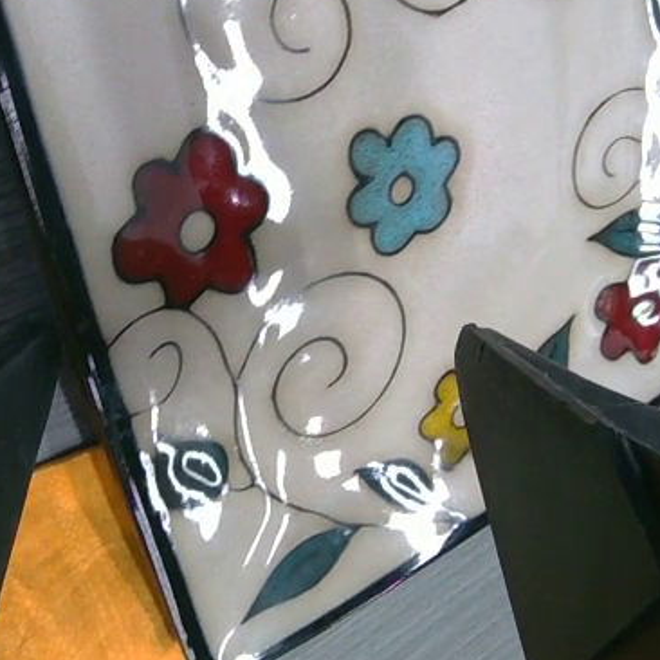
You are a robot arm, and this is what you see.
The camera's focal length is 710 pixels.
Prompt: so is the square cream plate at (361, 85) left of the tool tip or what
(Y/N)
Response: N

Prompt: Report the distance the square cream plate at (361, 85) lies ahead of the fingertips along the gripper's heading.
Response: I'd say 5 centimetres.

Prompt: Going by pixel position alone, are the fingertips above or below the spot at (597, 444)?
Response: In the picture, the fingertips are above the spot at (597, 444).

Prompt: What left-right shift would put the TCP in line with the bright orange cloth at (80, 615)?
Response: Roughly 4 centimetres left for the bright orange cloth at (80, 615).

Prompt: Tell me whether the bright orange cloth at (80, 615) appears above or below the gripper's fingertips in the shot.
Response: In the shot, the bright orange cloth at (80, 615) is below the gripper's fingertips.

